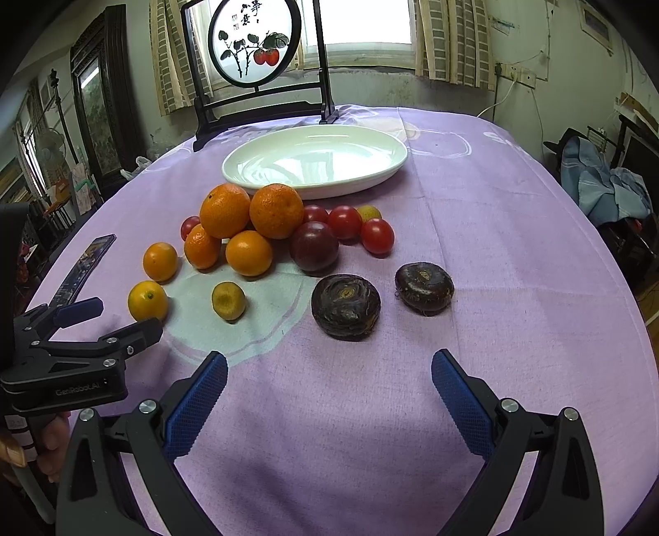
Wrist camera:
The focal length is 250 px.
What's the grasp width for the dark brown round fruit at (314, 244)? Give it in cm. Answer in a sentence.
The span of the dark brown round fruit at (314, 244) from edge to edge is 4 cm.
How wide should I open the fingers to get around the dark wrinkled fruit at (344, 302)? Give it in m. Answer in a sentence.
A grasp on the dark wrinkled fruit at (344, 302) requires a jaw opening of about 0.04 m.
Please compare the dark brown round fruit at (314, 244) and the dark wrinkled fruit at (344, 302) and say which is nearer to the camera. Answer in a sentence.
Of the dark wrinkled fruit at (344, 302) and the dark brown round fruit at (314, 244), the one nearer the lens is the dark wrinkled fruit.
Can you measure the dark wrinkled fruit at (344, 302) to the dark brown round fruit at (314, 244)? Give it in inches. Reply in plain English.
Straight-line distance, the dark wrinkled fruit at (344, 302) to the dark brown round fruit at (314, 244): 2 in.
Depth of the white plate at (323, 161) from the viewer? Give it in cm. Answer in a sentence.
In camera coordinates, the white plate at (323, 161) has a depth of 34 cm.
